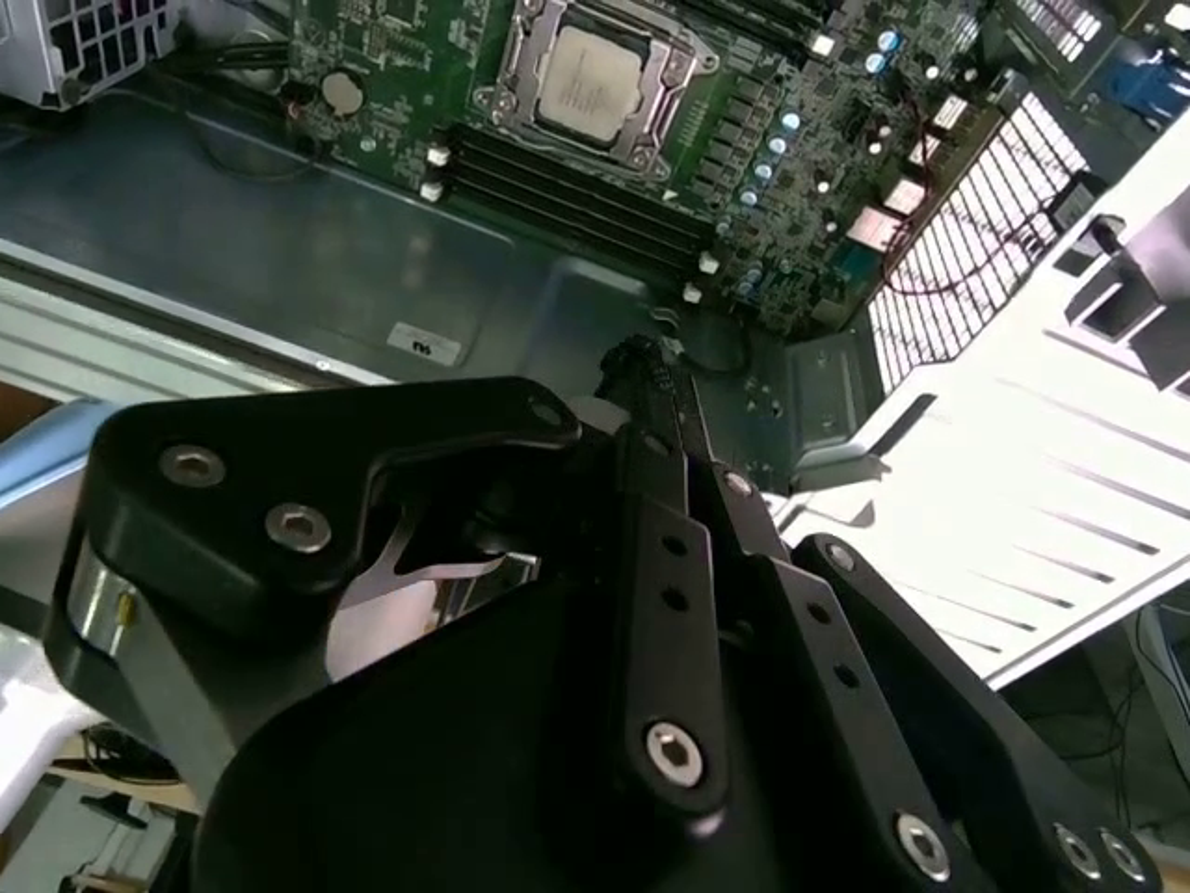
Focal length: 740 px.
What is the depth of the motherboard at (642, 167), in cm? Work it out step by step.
Actual size ≈ 28.4 cm
Endpoints: (356, 167), (923, 167)
Size in the image = 923 − 356 = 567 px
Depth = focal length × actual size ÷ size in the image = 740 × 28.4 ÷ 567 = 37.1 cm
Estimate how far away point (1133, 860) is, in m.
0.081
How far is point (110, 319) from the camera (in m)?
0.290
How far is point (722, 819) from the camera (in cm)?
6.2
